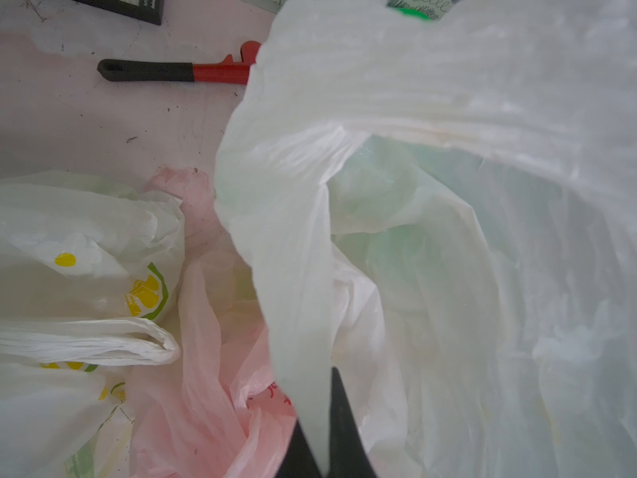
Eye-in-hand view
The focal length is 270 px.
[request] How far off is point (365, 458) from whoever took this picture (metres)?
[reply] The depth is 0.061 metres.
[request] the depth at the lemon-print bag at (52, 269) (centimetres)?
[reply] It's 20.7 centimetres away.
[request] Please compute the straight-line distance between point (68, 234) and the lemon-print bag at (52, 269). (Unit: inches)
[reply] My estimate is 1.2 inches.
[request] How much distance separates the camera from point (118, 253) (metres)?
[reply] Roughly 0.238 metres.
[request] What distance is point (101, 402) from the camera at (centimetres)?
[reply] Looks like 22.3 centimetres.
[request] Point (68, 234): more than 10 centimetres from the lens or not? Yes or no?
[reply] Yes.
